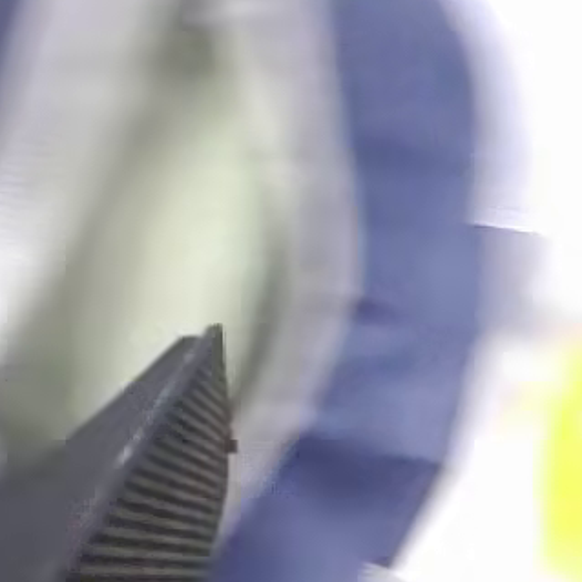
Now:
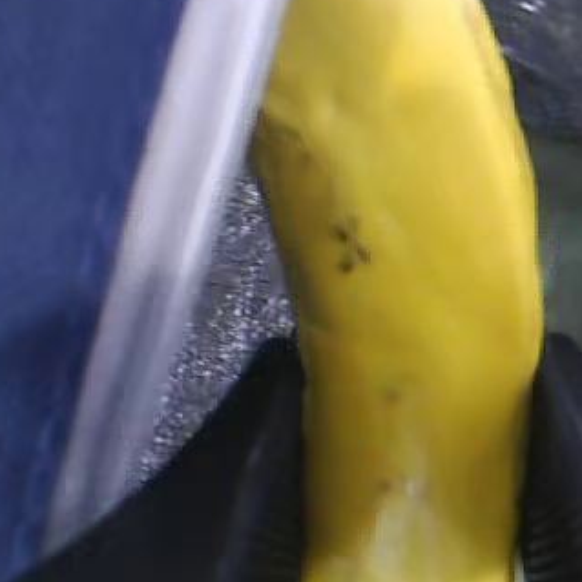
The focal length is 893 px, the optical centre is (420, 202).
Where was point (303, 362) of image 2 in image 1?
on the gripper
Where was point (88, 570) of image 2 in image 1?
on the gripper
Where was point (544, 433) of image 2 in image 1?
on the gripper
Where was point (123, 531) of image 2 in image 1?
on the gripper
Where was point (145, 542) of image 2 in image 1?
on the gripper
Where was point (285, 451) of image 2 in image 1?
on the gripper
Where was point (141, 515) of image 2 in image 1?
on the gripper
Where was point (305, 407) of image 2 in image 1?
on the gripper
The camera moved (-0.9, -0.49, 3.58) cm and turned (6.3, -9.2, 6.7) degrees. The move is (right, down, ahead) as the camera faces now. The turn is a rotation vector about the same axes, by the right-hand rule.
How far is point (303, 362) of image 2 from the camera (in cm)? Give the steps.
In image 1: it moves with the camera, so can't triangulate
Estimated depth ≈ 10.2 cm
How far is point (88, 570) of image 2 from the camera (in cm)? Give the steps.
In image 1: it moves with the camera, so can't triangulate
Estimated depth ≈ 6.8 cm
